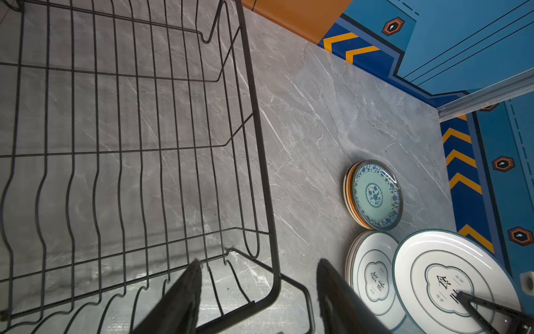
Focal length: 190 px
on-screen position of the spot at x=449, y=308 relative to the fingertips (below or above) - Below
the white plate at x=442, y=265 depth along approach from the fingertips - 16.4 cm
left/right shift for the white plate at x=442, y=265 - 33.8 cm right
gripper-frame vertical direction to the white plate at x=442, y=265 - Down
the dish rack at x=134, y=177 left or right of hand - Left
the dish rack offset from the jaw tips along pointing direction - 19.0 cm
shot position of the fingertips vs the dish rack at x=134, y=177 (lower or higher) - Lower
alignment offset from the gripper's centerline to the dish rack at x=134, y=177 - 19.1 cm left; 6.0 cm down
